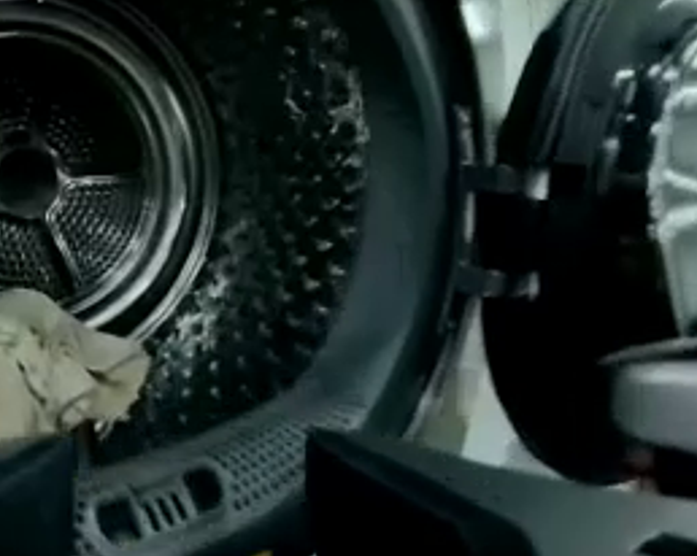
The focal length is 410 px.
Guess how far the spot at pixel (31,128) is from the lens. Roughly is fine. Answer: About 0.40 m
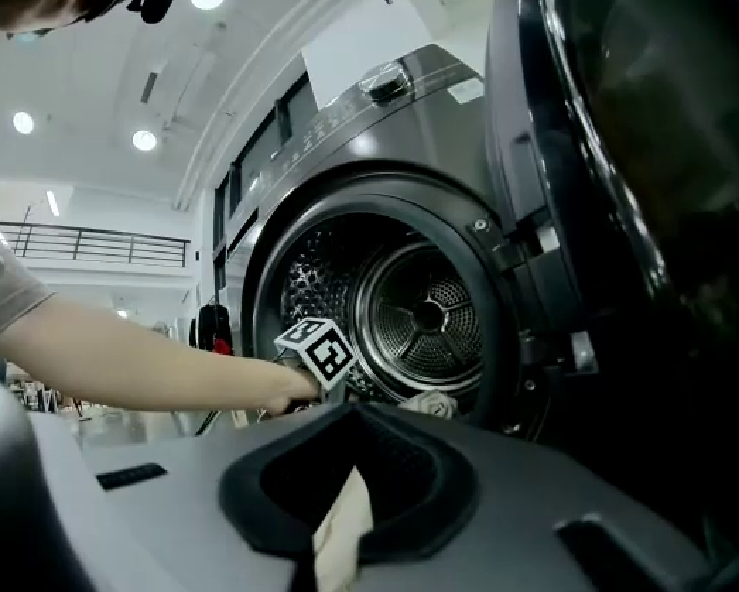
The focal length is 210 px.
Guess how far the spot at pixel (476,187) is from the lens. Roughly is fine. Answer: About 0.17 m
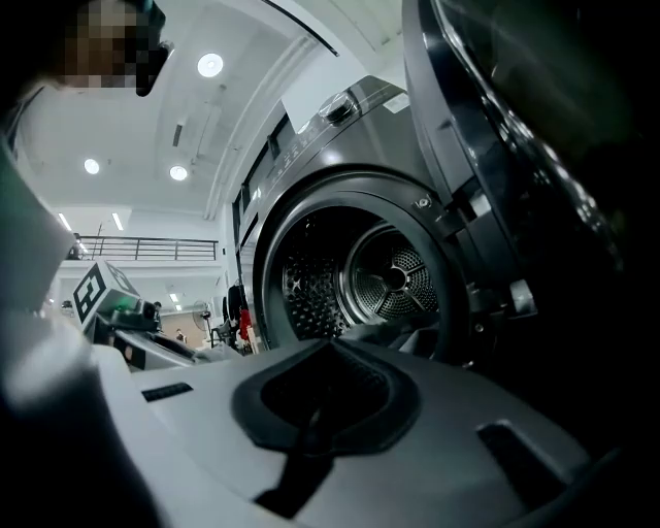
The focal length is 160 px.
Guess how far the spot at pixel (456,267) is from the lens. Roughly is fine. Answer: About 0.13 m
